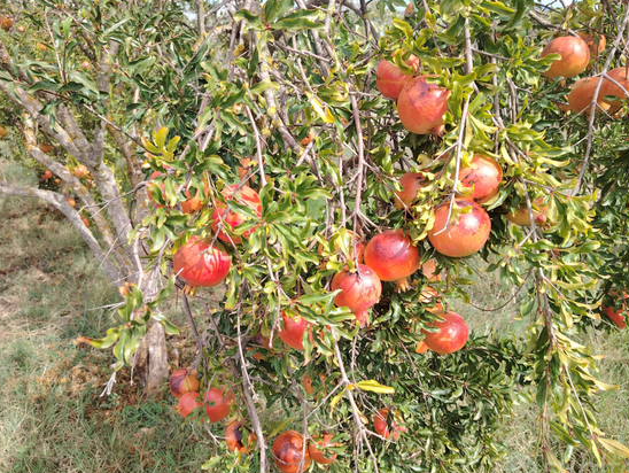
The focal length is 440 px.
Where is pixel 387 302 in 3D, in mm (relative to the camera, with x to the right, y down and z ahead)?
(189, 171, 1141)

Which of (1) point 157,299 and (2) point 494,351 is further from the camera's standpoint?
(2) point 494,351

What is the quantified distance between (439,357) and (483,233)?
0.88 meters

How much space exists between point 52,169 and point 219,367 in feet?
6.87

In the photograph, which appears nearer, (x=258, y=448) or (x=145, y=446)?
(x=258, y=448)

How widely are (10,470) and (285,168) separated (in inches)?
114

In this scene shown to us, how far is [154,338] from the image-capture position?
10.7 ft

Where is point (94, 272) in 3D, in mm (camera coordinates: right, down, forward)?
(-2550, 421, 5169)

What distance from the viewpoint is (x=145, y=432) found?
2.98 meters

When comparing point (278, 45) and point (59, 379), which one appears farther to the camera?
point (59, 379)

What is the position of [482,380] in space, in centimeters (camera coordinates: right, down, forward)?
(54, 47, 142)

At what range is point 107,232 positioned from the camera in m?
2.95

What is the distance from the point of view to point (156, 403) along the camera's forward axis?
10.5 feet

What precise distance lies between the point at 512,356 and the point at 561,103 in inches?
33.0

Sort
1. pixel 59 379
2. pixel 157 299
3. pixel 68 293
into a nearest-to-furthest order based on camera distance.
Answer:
pixel 157 299 < pixel 59 379 < pixel 68 293

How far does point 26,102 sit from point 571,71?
253 cm

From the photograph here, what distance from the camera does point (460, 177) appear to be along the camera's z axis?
0.79 meters

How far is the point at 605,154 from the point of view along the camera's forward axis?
55.7 inches

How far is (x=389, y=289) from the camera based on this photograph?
1.10m

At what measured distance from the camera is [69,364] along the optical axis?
11.9 ft

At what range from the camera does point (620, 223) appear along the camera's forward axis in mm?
1449

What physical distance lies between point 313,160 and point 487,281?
382cm

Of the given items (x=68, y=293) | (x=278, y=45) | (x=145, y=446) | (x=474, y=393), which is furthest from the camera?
(x=68, y=293)
